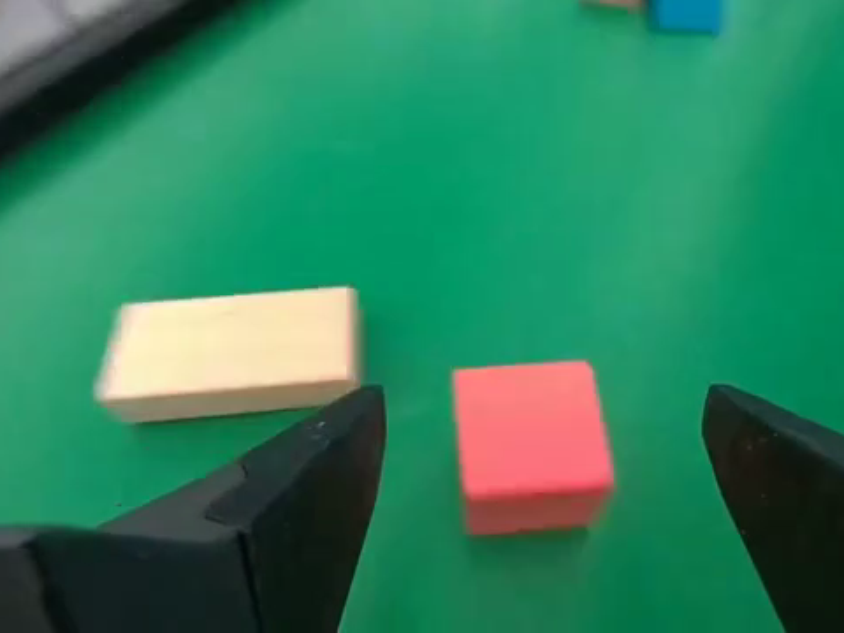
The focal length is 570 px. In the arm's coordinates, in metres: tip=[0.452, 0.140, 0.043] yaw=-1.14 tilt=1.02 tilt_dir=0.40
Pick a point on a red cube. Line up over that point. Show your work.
Red cube: pixel (535, 456)
Spot straight below the gripper: (538, 447)
Error right in the picture: about -0.001 m
Error up in the picture: about -0.002 m
Picture right, in the arm's axes = (cos(yaw), sin(yaw)) = (cos(-1.14), sin(-1.14)) = (0.418, -0.909)
Picture up, in the arm's axes = (-sin(yaw), cos(yaw)) = (0.909, 0.418)
Move = error right * picture right + error up * picture up = -0.001 * (0.418, -0.909) + (-0.002) * (0.909, 0.418) = (-0.002, 0.000) m
Target = tip + move = (0.452, 0.140) + (-0.002, 0.000) = (0.450, 0.140) m
Length of the move = sqrt((-0.002)^2 + 0.000^2) = 0.002 m
Lined up to begin with (within 0.02 m)? 0.002 < 0.02, so yes
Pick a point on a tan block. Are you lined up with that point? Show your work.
Tan block: pixel (247, 352)
Spot straight below the gripper: (538, 447)
Error right in the picture: about -0.072 m
Error up in the picture: about 0.031 m
Picture right, in the arm's axes = (cos(yaw), sin(yaw)) = (cos(-1.14), sin(-1.14)) = (0.418, -0.909)
Picture up, in the arm's axes = (-sin(yaw), cos(yaw)) = (0.909, 0.418)
Move = error right * picture right + error up * picture up = -0.072 * (0.418, -0.909) + 0.031 * (0.909, 0.418) = (-0.002, 0.078) m
Target = tip + move = (0.452, 0.140) + (-0.002, 0.078) = (0.450, 0.218) m
Length of the move = sqrt((-0.002)^2 + 0.078^2) = 0.078 m
Lined up (within 0.02 m)? 0.078 >= 0.02, so no
